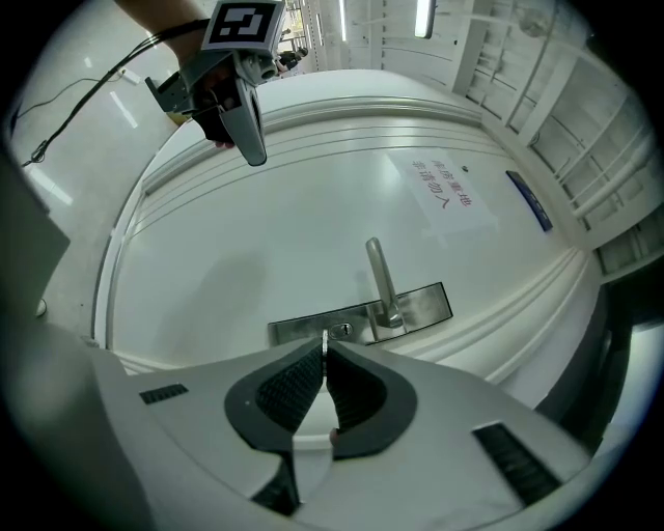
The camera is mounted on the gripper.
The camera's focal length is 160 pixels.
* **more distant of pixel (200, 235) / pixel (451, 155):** Pixel (451, 155)
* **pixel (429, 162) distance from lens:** 39.2 cm
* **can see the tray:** Nope
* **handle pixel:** (381, 280)
